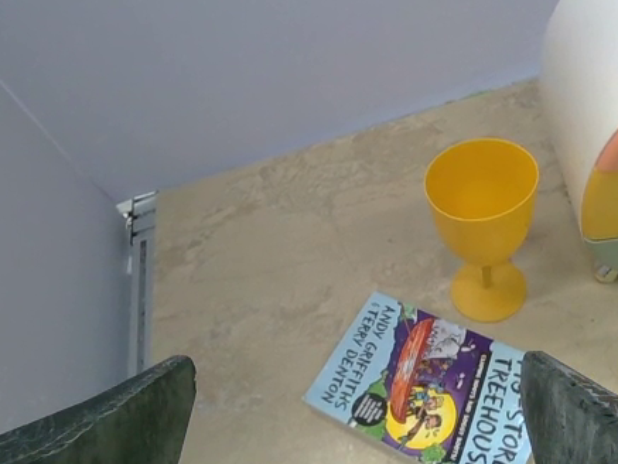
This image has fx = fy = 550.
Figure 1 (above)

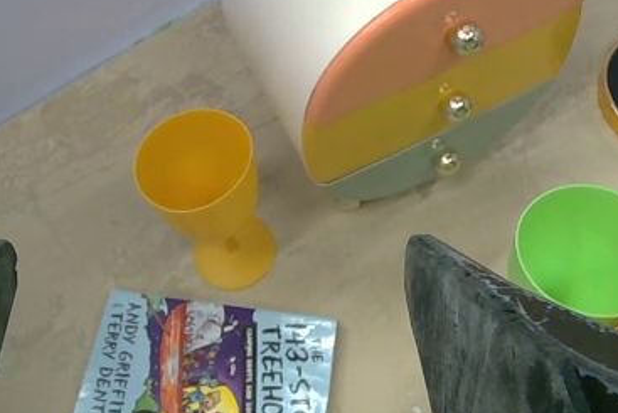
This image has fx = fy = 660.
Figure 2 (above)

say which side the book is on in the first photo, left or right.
right
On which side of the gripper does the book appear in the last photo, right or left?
left
